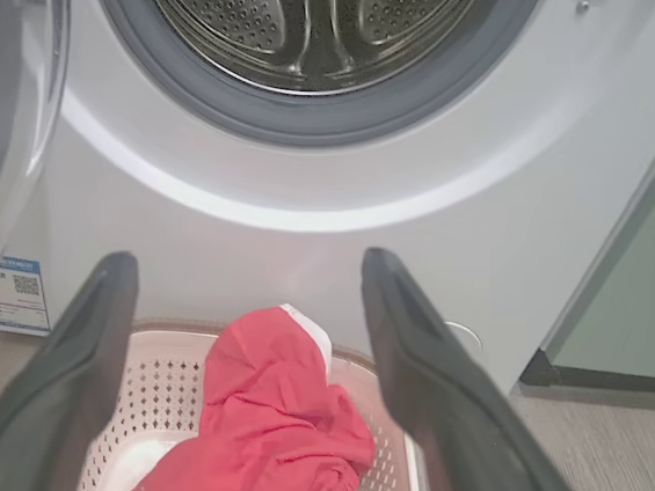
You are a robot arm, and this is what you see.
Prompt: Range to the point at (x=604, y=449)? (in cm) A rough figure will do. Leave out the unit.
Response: 73

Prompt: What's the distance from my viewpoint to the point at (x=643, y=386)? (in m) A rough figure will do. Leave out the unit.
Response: 0.76

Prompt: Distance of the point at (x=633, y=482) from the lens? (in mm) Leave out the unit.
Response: 700

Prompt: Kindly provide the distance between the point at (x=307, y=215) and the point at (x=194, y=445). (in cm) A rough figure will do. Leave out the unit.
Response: 24

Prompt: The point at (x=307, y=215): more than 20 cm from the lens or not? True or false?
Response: true

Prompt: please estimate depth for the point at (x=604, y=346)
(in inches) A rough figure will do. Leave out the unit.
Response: 27

